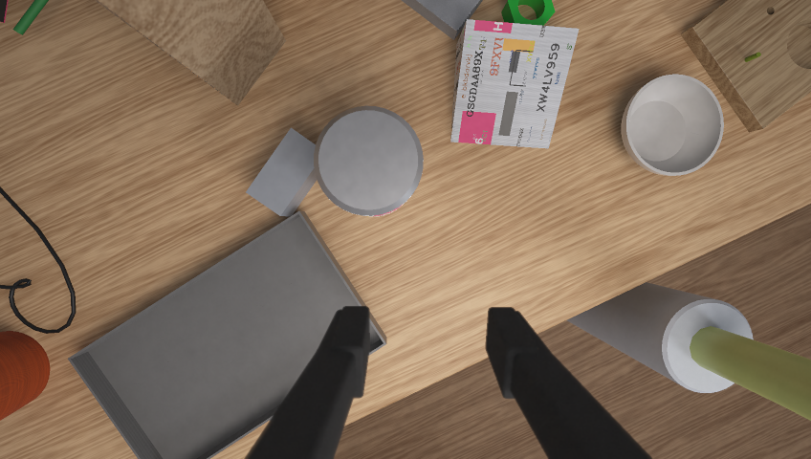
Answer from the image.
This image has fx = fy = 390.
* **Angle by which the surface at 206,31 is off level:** 90 degrees
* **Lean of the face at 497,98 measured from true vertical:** 63 degrees
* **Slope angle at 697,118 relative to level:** 49 degrees
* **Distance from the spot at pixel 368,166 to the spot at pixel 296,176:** 4 inches
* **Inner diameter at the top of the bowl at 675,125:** 3 inches
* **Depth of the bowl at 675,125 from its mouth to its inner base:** 1 inch
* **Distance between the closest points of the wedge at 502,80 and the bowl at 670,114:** 2 inches
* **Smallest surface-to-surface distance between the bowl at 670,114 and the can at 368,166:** 7 inches
